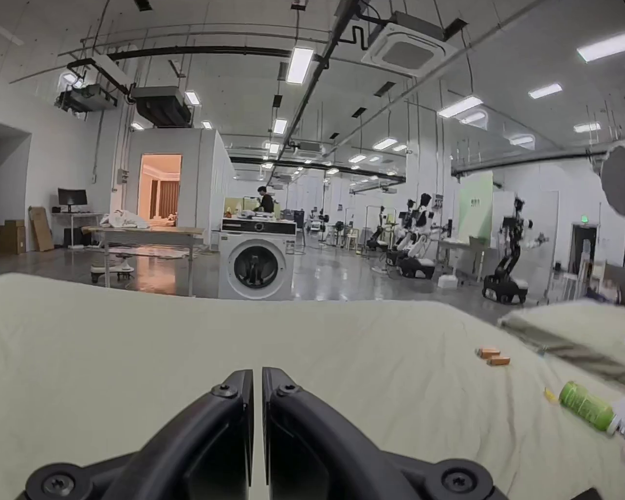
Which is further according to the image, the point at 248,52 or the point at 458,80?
the point at 458,80

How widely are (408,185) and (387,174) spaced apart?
4.017 ft

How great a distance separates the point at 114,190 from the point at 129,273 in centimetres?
392.8

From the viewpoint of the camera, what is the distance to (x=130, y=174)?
234.25 inches

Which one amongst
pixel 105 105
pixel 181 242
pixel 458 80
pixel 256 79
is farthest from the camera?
pixel 256 79

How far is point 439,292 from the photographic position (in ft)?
13.302

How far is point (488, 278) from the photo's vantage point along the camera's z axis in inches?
147.48

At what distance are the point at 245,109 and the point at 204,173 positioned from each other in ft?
10.698

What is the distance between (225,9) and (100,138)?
4.249 metres

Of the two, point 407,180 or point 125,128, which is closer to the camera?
point 125,128

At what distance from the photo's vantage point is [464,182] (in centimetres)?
543.4

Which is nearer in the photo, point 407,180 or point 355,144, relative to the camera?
point 407,180

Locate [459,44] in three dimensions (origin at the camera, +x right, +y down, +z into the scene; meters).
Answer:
(3.585, -4.556, 4.636)

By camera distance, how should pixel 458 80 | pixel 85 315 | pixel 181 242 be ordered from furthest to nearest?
pixel 458 80
pixel 181 242
pixel 85 315

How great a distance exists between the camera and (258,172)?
8.128 m

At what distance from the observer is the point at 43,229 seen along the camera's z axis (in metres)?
3.533

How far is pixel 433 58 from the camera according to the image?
3.054m

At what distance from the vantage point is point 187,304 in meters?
0.839

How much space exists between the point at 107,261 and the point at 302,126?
8.271m

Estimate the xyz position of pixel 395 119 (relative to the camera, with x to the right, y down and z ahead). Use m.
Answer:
(2.744, -4.065, 7.961)

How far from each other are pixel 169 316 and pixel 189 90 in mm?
9090

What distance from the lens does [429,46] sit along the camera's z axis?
2809mm

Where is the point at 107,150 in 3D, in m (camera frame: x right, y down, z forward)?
(-4.833, -2.468, 5.101)
